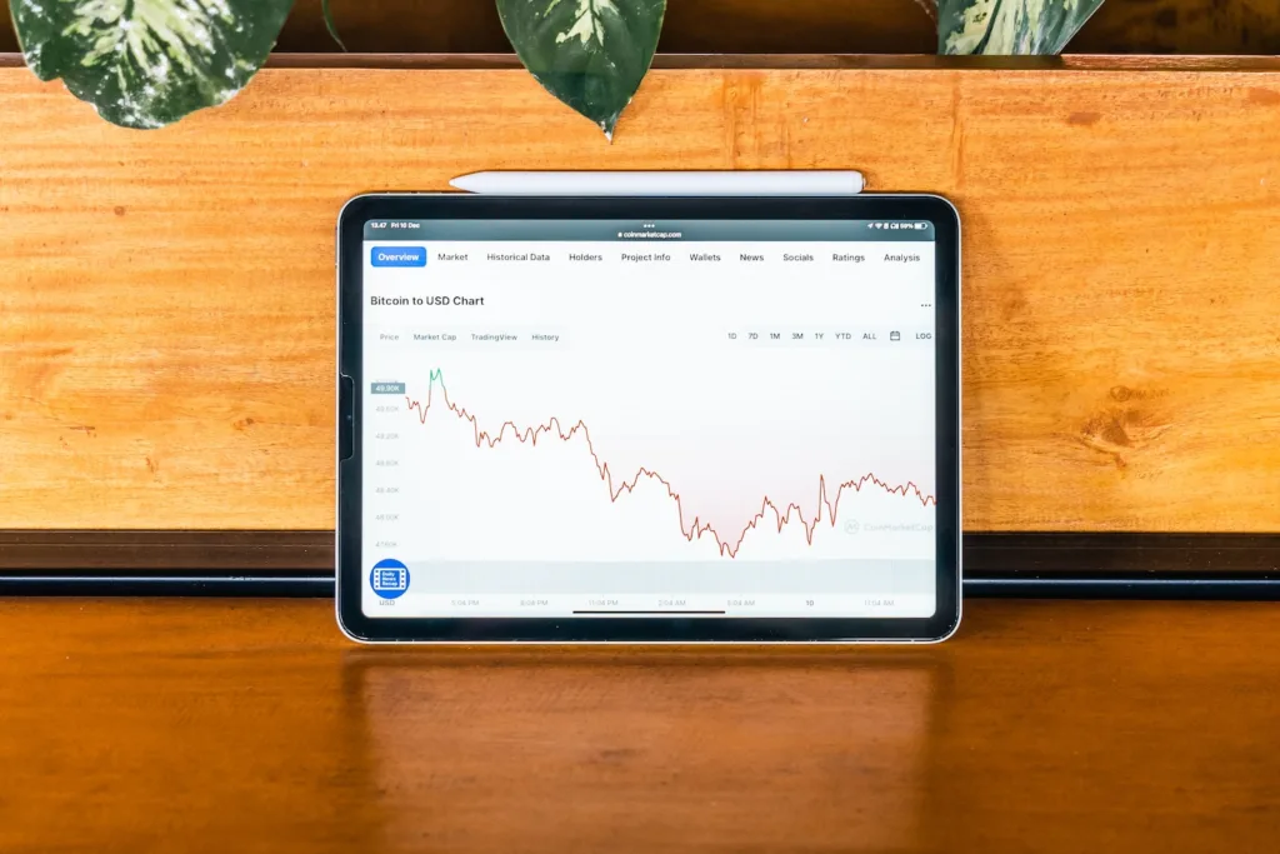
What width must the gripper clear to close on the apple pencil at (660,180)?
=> 0.008 m.
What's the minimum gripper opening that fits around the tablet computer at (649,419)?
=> 0.245 m.
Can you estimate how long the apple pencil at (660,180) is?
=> 0.165 m.
